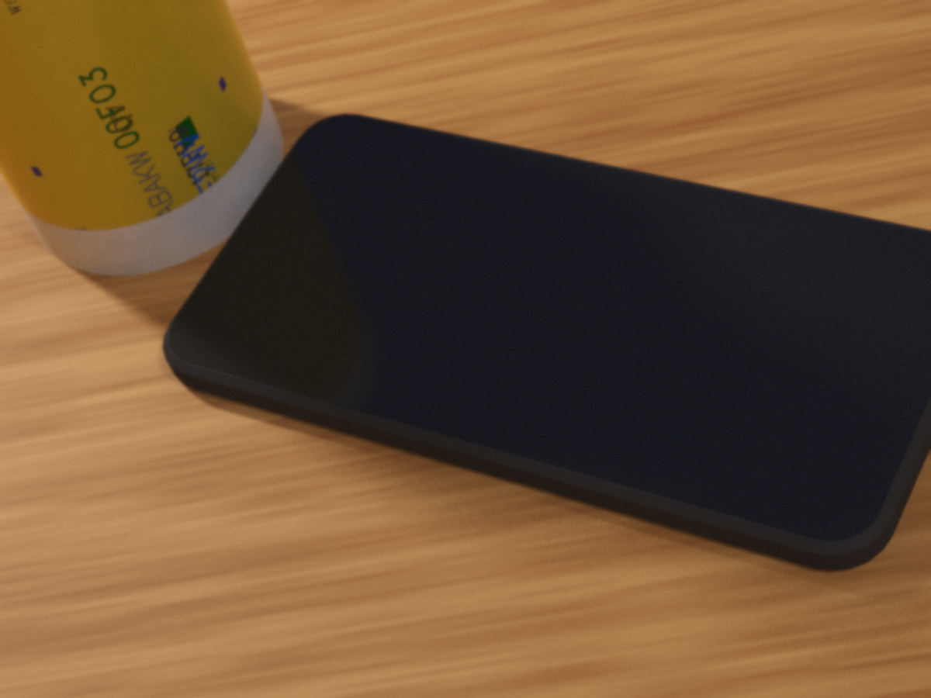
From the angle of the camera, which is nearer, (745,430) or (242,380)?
(745,430)

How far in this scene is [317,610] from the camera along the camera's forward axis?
0.371 meters

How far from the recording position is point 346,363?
0.396m

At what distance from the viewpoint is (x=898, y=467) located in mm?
351

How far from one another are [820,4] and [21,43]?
0.173 metres

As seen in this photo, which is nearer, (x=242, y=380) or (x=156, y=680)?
(x=156, y=680)

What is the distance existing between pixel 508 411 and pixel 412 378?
0.073 feet

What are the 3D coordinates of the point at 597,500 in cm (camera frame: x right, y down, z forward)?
(2.4, 2.8, 36.7)

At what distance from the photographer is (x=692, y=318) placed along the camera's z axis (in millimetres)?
382

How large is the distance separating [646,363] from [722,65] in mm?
89

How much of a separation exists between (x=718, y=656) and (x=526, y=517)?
48mm

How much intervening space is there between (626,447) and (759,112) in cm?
9.4

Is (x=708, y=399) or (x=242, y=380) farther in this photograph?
(x=242, y=380)

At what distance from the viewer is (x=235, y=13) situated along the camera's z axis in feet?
1.594

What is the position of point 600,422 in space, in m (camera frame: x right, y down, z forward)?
(0.025, 0.014, 0.372)

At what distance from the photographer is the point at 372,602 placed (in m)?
0.369

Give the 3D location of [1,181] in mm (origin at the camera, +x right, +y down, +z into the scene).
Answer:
(-108, -39, 468)

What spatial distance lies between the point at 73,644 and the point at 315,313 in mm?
81

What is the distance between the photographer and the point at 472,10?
46.6cm

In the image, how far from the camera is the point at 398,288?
405 mm

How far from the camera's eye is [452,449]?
378mm
